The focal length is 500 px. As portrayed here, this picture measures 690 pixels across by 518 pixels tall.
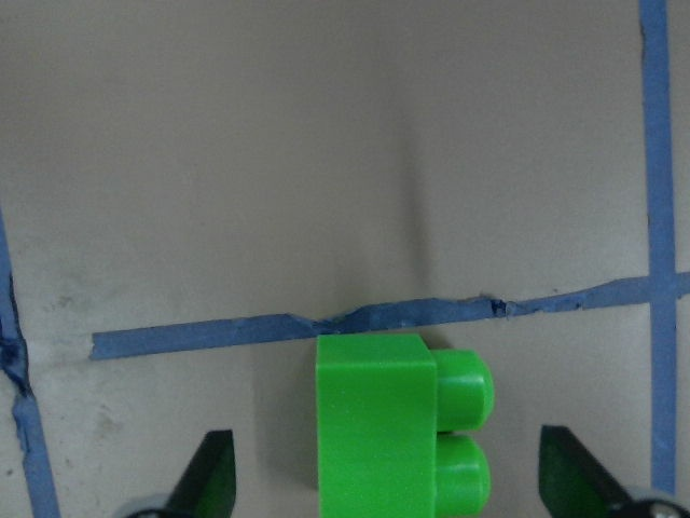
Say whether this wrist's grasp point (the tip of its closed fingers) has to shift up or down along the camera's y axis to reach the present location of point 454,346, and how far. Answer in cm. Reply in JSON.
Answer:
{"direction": "up", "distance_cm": 2.6}

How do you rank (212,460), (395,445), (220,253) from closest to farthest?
(212,460) → (395,445) → (220,253)

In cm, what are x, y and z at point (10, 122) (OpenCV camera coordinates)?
(-11.6, -4.5, 16.9)

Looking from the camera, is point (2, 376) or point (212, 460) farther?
point (2, 376)

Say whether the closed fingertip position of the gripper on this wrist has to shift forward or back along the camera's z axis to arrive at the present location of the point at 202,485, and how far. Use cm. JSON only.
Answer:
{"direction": "back", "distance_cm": 4.5}

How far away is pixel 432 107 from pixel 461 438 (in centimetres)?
11.6

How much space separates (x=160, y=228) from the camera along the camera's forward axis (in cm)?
17.6

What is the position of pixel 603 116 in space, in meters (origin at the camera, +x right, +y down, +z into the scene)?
(0.089, -0.049, 0.175)

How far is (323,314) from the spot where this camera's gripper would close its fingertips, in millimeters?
49

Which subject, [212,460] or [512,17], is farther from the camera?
[512,17]

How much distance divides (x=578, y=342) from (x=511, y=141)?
79mm

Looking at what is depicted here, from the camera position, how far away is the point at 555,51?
0.171m

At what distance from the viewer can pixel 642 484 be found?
0.196m

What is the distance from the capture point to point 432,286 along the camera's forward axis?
0.182 metres

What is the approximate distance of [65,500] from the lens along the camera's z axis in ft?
0.622

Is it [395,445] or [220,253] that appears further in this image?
[220,253]

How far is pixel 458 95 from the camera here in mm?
173

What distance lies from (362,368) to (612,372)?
0.103 metres

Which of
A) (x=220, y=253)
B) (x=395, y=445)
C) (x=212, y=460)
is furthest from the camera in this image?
(x=220, y=253)

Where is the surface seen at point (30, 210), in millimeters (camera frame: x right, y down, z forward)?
(-112, -16, 173)

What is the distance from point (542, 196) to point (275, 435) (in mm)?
132

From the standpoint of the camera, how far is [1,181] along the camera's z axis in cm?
17.2

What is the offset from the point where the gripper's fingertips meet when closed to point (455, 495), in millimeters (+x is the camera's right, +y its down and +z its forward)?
(24, 20, 6)

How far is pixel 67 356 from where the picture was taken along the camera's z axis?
7.14 inches

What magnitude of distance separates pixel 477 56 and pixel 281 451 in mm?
160

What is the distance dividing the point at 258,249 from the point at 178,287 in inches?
1.25

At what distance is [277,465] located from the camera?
190 mm
